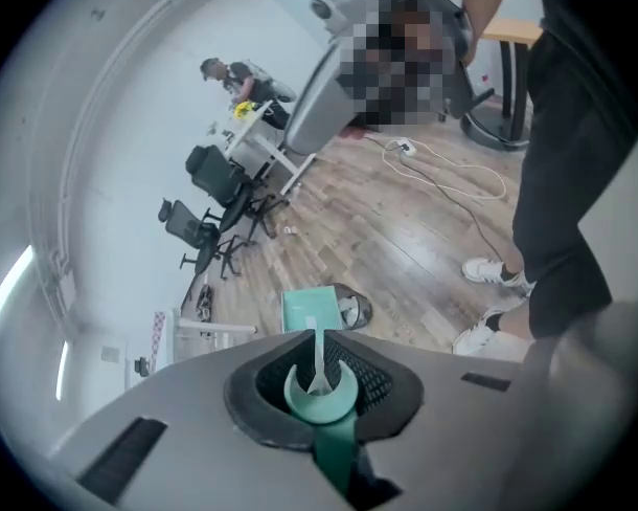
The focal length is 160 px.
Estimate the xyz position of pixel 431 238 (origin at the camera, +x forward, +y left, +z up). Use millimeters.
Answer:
(750, -610, 92)

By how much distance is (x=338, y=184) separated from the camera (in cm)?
128.7

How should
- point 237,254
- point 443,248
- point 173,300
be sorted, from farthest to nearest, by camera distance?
1. point 173,300
2. point 237,254
3. point 443,248

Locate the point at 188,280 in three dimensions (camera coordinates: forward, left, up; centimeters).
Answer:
(288.0, 286.7, -55.2)

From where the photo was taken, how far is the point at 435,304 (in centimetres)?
64.7

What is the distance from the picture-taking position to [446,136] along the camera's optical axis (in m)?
0.829

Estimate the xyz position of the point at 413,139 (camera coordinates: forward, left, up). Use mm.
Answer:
(991, -768, 934)

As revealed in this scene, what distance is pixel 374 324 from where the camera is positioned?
30.93 inches

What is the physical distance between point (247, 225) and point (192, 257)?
1.686m

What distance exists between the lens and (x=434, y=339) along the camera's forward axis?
1.951ft

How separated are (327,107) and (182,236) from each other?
238.8 centimetres

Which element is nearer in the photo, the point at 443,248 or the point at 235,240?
the point at 443,248

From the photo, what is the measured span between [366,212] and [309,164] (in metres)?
1.081

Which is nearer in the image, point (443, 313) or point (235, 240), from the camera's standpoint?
point (443, 313)

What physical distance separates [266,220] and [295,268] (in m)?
0.869

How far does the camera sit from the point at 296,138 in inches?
3.64

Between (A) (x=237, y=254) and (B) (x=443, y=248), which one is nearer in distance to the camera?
(B) (x=443, y=248)

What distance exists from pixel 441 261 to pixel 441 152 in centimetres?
81.0

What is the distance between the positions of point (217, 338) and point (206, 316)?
530mm

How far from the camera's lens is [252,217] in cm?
160.8

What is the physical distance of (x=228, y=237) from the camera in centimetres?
236.5

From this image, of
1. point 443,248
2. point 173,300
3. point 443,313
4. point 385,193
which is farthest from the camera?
point 173,300

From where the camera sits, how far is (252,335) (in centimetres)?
131.4
